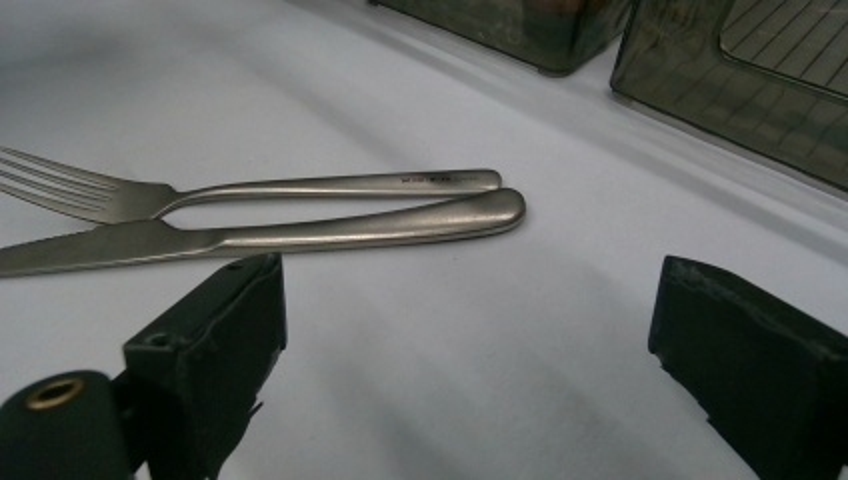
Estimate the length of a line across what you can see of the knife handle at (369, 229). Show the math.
Real span ≈ 11.3 cm
Edge pixels: (208, 252), (525, 207)
Apparent span = √((525 - 208)² + (252 - 207)²) = 320 px
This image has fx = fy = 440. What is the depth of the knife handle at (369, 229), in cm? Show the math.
Depth = focal length · real span / apparent span = 440 · 11.3 / 320 = 15.5 cm
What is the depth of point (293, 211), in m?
0.166
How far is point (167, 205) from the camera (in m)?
0.171
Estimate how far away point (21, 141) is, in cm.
21.1
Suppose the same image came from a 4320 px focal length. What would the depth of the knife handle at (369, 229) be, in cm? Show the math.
Depth = focal length · real span / apparent span = 4320 · 11.3 / 320 = 152.6 cm
